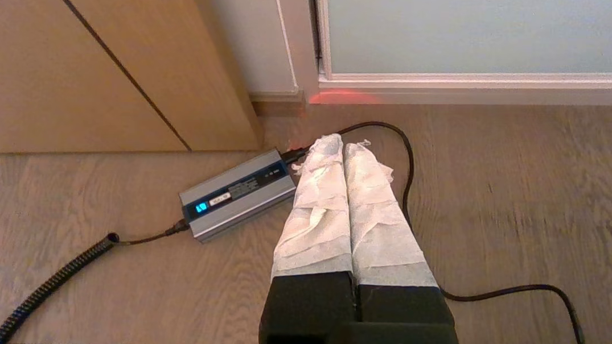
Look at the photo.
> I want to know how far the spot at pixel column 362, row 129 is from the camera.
33.1 inches
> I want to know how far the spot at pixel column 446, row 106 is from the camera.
33.3 inches
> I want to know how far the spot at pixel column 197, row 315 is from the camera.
28.2 inches
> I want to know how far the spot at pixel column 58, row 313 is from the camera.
29.3 inches
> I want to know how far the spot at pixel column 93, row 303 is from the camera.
29.3 inches
